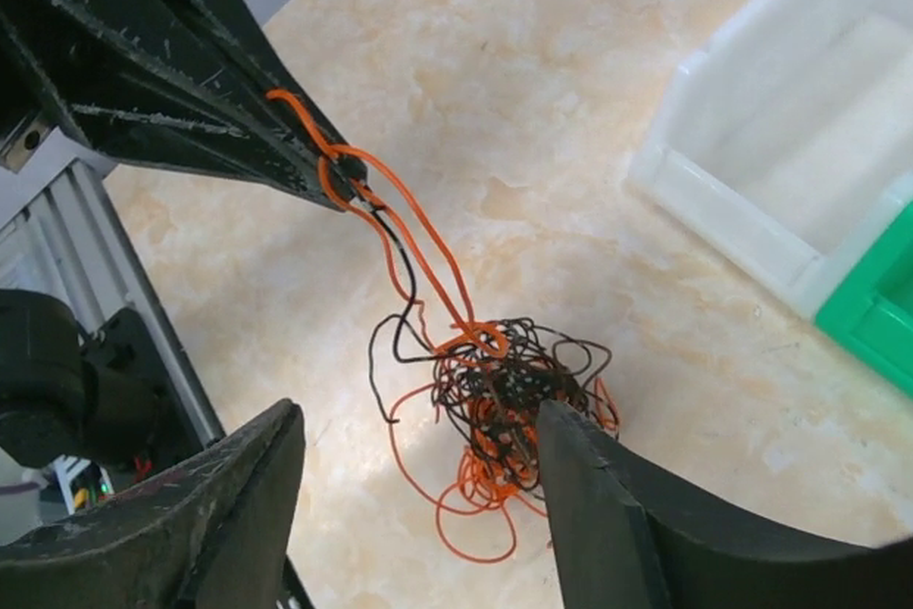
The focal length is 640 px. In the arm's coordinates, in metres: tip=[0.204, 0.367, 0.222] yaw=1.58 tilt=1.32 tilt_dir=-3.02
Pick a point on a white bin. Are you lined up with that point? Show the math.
White bin: at (866, 69)
Going straight down, the gripper lands at: (581, 523)
Gap right in the picture ≈ 0.180 m
Gap up in the picture ≈ 0.229 m
Picture right, in the arm's axes = (cos(yaw), sin(yaw)) = (cos(1.58), sin(1.58)) = (-0.009, 1.000)
Picture up, in the arm's axes = (-sin(yaw), cos(yaw)) = (-1.000, -0.009)
Move = gap right * picture right + gap up * picture up = 0.180 * (-0.009, 1.000) + 0.229 * (-1.000, -0.009) = (-0.231, 0.178) m
Goal = tip + move = (0.204, 0.367) + (-0.231, 0.178) = (-0.027, 0.545) m
Distance to move = sqrt((-0.231)^2 + 0.178^2) = 0.292 m
Lined up (within 0.02 m)? 0.292 >= 0.02, so no
